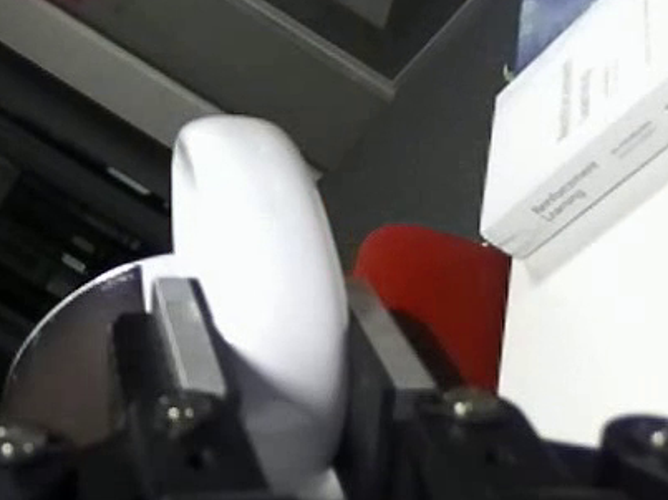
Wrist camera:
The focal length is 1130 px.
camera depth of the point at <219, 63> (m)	4.56
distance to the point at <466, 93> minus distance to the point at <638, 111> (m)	3.05
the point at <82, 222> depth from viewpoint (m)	5.55
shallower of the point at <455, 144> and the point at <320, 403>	point at <320, 403>
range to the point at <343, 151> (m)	4.73
